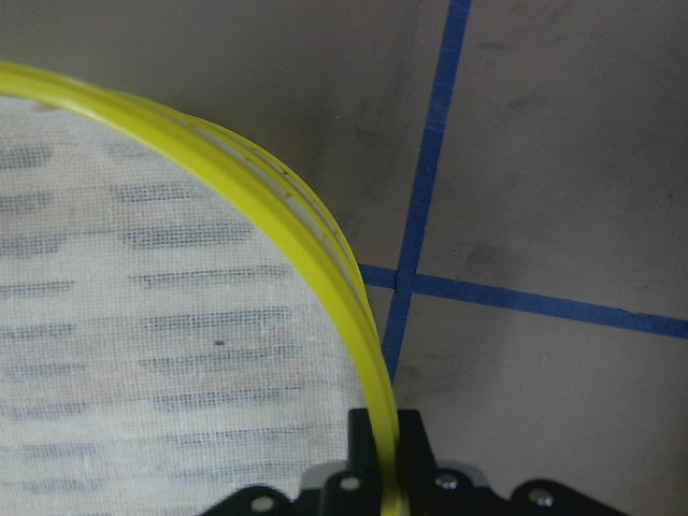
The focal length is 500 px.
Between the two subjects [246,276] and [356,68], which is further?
[356,68]

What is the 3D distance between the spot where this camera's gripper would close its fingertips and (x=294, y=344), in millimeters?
42

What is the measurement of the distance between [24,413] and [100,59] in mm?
161

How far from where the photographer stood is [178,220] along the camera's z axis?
153 millimetres

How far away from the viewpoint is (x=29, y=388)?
0.551 ft

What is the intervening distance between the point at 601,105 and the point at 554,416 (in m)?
0.163

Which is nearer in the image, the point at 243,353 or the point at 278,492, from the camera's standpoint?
the point at 278,492

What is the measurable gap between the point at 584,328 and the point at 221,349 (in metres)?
0.191

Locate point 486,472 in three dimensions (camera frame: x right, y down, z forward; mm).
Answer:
(74, 119, 271)

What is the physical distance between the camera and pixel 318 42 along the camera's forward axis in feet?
0.773

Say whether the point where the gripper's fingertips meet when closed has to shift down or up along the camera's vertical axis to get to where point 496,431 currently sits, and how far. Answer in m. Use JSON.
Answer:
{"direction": "down", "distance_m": 0.035}

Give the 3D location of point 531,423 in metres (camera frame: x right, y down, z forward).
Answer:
(0.097, 0.091, 0.267)

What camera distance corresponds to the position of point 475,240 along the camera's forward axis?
252 mm

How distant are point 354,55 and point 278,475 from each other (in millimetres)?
186

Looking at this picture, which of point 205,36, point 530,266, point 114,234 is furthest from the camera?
point 530,266

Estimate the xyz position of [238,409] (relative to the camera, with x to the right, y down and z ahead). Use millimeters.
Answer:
(-38, 53, 169)

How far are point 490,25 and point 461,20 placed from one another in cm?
1.4

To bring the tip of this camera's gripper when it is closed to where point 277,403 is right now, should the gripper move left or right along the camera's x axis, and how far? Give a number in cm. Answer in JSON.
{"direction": "left", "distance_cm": 3.6}

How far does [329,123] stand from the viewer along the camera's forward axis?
0.792ft

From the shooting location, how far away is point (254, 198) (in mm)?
115

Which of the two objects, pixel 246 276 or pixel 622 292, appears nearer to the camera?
pixel 246 276

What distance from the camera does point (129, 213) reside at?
5.99 inches

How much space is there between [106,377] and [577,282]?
22.0cm

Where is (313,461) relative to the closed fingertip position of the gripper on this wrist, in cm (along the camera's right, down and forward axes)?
(-2.4, 1.2, 1.3)

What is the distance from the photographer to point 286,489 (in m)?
0.177

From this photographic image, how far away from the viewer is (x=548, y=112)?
243 millimetres

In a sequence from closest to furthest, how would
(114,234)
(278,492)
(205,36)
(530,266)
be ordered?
(278,492), (114,234), (205,36), (530,266)
